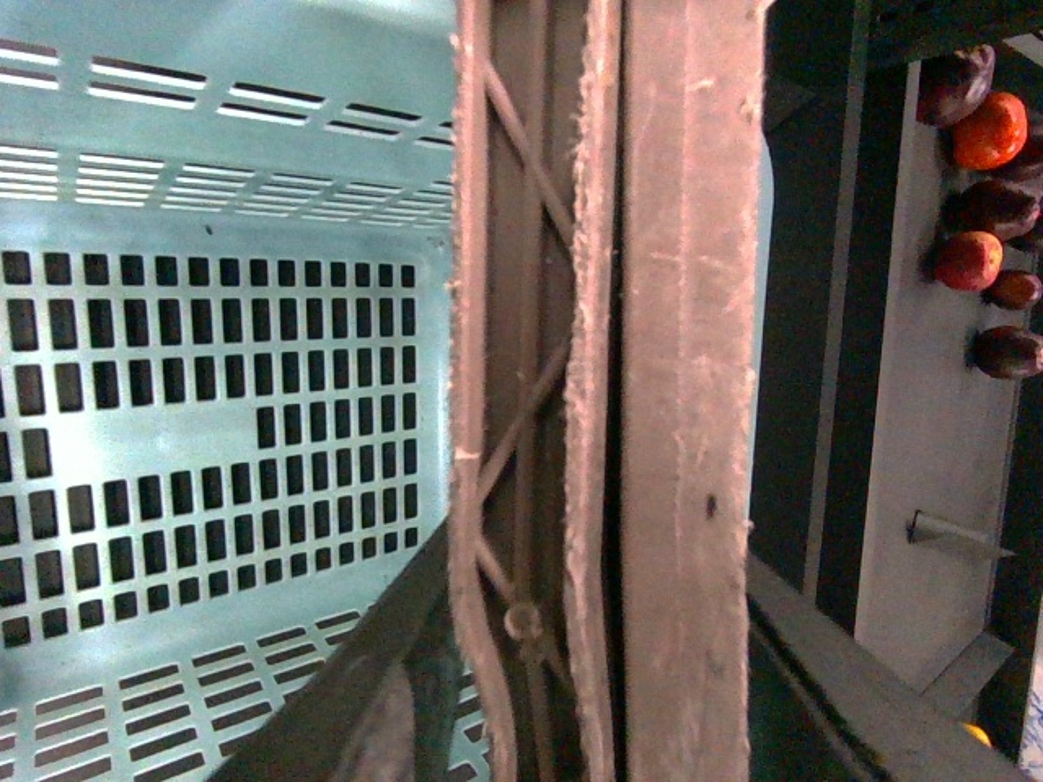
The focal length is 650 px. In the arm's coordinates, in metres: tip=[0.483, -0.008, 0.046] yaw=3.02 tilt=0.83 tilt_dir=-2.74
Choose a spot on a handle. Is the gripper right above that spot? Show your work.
Handle: pixel (685, 409)
Where the gripper would land: (128, 372)
Error right in the picture ≈ -0.010 m, ignoring height (the point only appears right of the landing spot because of the viewpoint)
Error up in the picture ≈ 0.024 m, ignoring height (the point only appears below the landing spot because of the viewpoint)
Picture right, in the arm's axes = (cos(yaw), sin(yaw)) = (cos(3.02), sin(3.02)) = (-0.993, 0.121)
Picture up, in the arm's axes = (-sin(yaw), cos(yaw)) = (-0.121, -0.993)
Move = error right × picture right + error up × picture up = -0.010 × (-0.993, 0.121) + 0.024 × (-0.121, -0.993) = (0.007, -0.025) m
New position = tip + move = (0.483, -0.008) + (0.007, -0.025) = (0.490, -0.033) m
Length of the move = √(0.007² + (-0.025)²) = 0.026 m
Lined up (within 0.02 m)? 0.026 ≥ 0.02, so no
